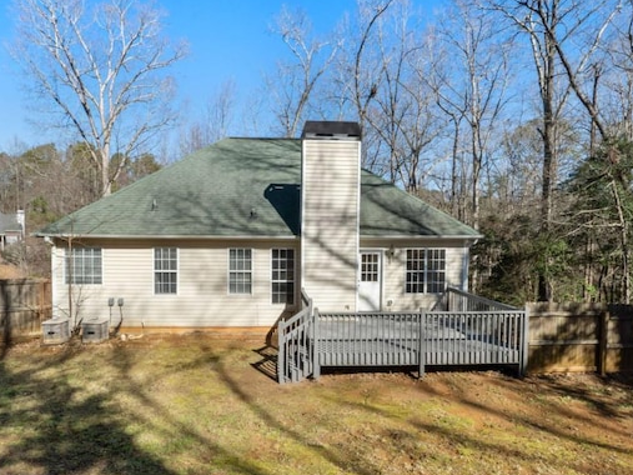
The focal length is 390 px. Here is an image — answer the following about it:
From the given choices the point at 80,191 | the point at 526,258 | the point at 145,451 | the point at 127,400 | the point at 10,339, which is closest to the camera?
the point at 145,451

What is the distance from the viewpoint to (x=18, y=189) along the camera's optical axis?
47.9m

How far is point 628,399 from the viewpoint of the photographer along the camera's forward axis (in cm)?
735

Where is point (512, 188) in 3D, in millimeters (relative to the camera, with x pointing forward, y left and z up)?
(21312, -10459, 2656)

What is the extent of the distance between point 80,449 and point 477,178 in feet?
62.3

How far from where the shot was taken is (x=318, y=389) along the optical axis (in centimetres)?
735

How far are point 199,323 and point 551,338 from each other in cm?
832

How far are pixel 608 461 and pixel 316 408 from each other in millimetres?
3981

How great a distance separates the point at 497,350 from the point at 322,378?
3.58 metres

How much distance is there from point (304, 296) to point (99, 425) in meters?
4.66

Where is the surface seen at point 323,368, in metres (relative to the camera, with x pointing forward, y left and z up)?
(8.30, -0.14, -2.75)

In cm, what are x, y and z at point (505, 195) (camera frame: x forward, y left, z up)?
(2027, -957, 215)

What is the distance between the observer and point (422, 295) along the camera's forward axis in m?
11.1

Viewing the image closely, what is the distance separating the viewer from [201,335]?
33.9 feet

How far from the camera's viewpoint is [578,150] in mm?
11476

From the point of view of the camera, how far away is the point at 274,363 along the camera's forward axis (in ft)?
28.2

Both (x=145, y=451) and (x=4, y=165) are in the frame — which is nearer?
(x=145, y=451)

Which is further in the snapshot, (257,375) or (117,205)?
(117,205)

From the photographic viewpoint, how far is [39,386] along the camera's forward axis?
22.6 ft

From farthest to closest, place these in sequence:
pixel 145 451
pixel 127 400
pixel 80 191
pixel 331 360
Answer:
pixel 80 191, pixel 331 360, pixel 127 400, pixel 145 451

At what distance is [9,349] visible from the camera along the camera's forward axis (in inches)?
352

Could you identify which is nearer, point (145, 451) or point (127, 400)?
point (145, 451)

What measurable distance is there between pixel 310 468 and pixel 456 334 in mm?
4531
